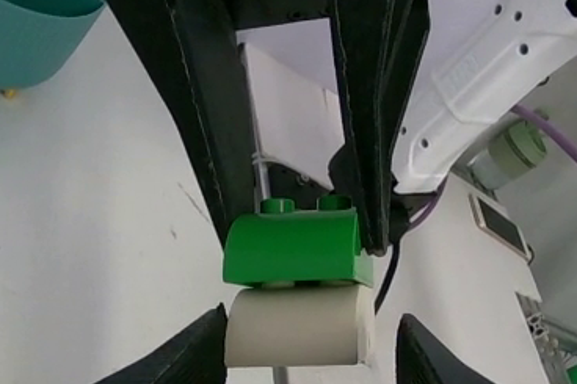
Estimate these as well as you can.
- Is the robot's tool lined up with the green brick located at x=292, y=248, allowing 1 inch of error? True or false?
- True
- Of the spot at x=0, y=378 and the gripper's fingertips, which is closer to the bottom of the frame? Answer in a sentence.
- The spot at x=0, y=378 is closer to the bottom edge than the gripper's fingertips.
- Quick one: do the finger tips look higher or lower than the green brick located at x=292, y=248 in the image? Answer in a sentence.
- In the image, the finger tips appear lower than the green brick located at x=292, y=248.
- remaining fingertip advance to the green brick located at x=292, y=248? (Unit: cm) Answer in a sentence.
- The forward offset of the green brick located at x=292, y=248 from the gripper's fingertips along the gripper's axis is 1.1 centimeters.
